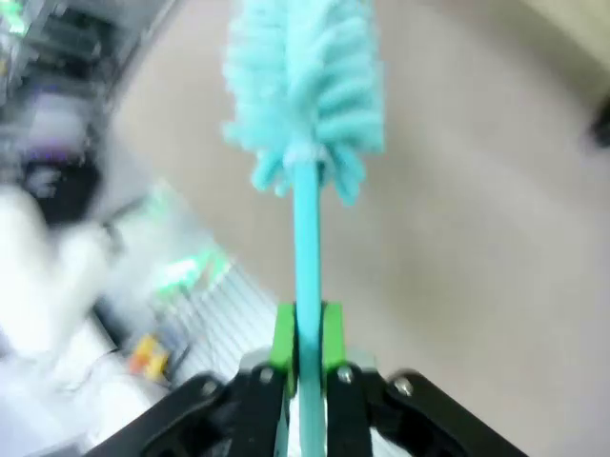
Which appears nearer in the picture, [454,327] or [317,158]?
[317,158]

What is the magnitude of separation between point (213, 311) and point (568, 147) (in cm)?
67.3

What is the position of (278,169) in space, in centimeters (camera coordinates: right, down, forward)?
(-1.1, -2.9, 15.1)

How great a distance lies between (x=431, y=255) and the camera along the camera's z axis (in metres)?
0.366

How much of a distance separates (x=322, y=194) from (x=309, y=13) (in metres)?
0.282

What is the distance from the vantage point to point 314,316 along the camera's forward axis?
0.427ft

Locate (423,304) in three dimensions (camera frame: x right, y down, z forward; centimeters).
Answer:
(13.7, 7.9, 37.6)

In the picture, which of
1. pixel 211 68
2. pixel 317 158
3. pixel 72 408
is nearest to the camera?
pixel 317 158

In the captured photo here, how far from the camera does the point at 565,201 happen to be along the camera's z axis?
0.966 ft

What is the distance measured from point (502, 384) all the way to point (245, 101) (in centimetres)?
41.0

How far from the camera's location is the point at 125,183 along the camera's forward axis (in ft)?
5.634

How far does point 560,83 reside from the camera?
278 mm

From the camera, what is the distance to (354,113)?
0.133m

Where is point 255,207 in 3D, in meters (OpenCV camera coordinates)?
(-0.063, -0.037, 0.448)

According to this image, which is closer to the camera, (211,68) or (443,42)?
(443,42)

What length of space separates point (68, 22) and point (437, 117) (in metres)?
1.957

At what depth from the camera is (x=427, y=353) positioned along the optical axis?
0.380 metres

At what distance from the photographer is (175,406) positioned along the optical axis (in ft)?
0.282

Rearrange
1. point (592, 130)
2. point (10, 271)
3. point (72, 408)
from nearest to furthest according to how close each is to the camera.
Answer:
point (592, 130)
point (10, 271)
point (72, 408)

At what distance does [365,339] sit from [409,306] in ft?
0.233

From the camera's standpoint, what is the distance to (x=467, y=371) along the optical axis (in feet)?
1.183

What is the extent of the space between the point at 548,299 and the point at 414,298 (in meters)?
0.160
